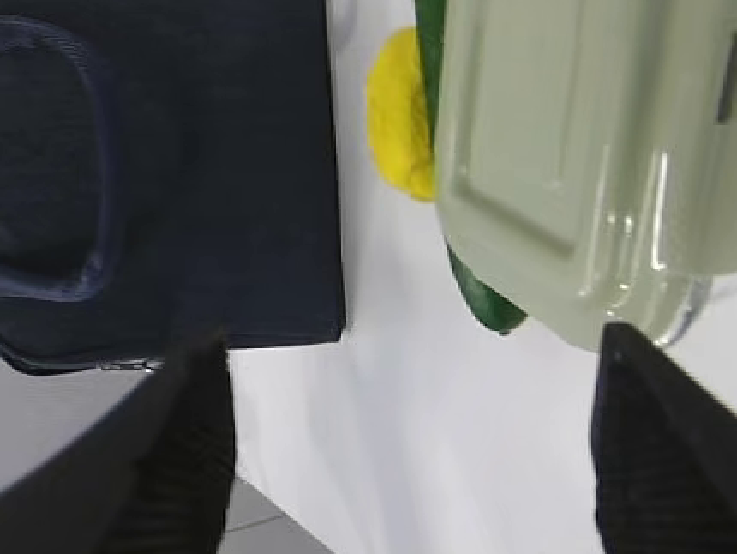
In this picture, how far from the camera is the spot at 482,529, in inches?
15.3
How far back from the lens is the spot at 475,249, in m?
0.237
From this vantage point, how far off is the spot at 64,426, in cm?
118.8
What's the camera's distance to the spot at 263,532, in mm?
1220
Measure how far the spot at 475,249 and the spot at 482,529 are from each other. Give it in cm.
19.4
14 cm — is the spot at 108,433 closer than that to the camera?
Yes.
